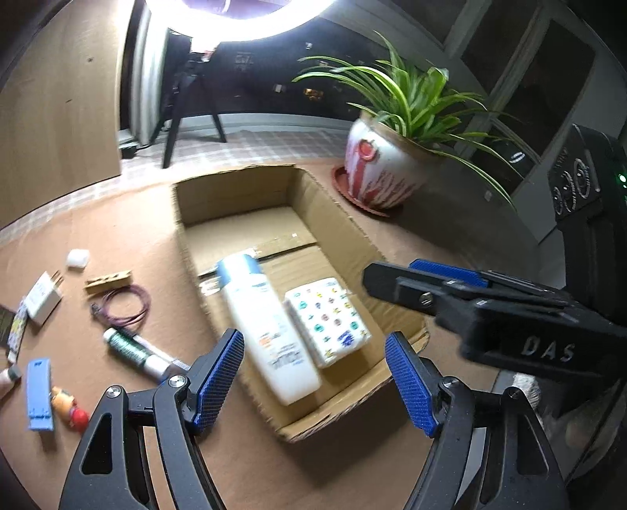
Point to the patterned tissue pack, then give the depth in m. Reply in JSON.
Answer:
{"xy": [327, 320], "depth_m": 0.208}

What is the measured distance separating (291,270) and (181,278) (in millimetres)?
121

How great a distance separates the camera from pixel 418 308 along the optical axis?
0.099m

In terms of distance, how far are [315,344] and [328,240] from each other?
139mm

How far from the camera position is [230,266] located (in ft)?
0.710

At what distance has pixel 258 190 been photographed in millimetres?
289

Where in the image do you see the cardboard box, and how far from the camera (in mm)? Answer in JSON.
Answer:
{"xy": [344, 230], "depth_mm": 270}

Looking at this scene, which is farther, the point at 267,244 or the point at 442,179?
the point at 442,179

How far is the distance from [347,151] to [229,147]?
0.224 m

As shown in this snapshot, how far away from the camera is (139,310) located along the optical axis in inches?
7.32

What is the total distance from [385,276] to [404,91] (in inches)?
10.91

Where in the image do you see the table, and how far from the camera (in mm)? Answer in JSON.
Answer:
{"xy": [117, 242], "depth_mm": 213}

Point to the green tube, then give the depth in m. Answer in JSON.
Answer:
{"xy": [133, 349], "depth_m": 0.153}

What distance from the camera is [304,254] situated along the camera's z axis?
289 mm

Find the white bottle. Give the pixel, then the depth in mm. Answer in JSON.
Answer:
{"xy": [270, 325], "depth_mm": 190}

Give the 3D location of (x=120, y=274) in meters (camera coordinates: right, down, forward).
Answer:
(-0.197, 0.007, 0.186)

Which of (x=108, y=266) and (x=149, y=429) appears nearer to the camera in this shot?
(x=149, y=429)

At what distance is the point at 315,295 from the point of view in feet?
0.722

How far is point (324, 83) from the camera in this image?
1.681ft

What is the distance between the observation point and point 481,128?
99.7 centimetres

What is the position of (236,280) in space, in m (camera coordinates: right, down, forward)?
(-0.070, 0.011, 0.208)

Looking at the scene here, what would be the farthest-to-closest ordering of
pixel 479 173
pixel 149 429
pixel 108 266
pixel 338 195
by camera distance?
pixel 338 195 → pixel 479 173 → pixel 108 266 → pixel 149 429
